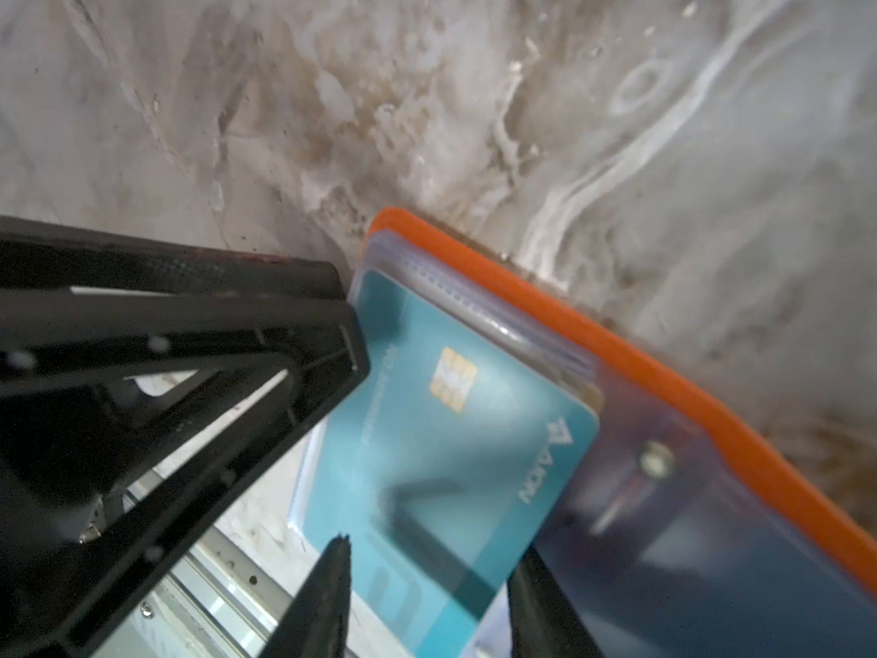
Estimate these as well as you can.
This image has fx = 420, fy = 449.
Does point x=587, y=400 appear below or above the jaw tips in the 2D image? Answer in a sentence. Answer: Point x=587, y=400 appears above the jaw tips in the 2D image.
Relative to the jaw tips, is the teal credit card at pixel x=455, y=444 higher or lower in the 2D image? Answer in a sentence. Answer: In the 2D image, the teal credit card at pixel x=455, y=444 appears higher than the jaw tips.
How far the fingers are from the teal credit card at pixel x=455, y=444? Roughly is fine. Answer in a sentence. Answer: The separation between the fingertips and the teal credit card at pixel x=455, y=444 measures 1in.
